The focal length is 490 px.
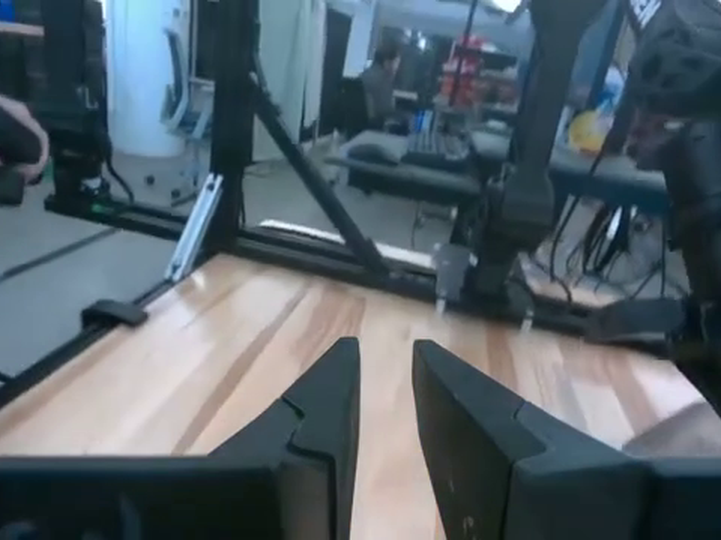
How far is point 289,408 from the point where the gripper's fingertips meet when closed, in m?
0.042

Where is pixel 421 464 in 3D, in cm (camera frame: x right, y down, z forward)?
(4.6, 14.9, 37.2)

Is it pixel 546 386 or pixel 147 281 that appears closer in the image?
pixel 546 386

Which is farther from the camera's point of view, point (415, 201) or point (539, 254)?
point (415, 201)

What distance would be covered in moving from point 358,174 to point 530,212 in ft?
1.982

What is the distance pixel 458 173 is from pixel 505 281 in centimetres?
56.1

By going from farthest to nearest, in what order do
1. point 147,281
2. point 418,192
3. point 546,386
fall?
1. point 418,192
2. point 147,281
3. point 546,386

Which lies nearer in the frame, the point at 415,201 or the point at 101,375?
the point at 101,375

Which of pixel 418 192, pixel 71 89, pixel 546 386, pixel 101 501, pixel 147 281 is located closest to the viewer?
pixel 101 501

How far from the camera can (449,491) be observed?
81 mm

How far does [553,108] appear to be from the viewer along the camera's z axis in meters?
0.532

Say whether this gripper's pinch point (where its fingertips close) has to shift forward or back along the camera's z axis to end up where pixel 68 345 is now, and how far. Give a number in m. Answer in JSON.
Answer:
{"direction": "forward", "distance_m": 0.314}

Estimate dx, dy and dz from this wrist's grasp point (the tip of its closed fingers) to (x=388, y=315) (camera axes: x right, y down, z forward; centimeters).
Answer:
(2.7, 3.6, 47.7)

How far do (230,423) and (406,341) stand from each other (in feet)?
0.743

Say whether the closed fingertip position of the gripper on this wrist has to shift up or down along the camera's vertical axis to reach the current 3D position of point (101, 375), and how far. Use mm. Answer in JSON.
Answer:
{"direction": "down", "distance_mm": 69}

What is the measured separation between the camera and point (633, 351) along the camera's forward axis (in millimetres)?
610

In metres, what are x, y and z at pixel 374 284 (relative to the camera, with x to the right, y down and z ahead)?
(0.018, 0.019, 0.649)

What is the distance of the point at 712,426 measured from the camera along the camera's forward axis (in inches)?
16.23

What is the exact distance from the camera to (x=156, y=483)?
0.034m

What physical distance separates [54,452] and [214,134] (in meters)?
0.419

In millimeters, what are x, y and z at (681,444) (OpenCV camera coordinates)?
(255, 139, 393)

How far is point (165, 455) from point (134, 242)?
1.432ft

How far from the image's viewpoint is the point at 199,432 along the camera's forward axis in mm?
359

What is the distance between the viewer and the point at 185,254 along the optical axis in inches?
23.39

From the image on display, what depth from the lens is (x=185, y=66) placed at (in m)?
3.799

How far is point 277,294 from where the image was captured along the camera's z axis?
586 mm

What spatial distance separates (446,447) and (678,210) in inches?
11.93
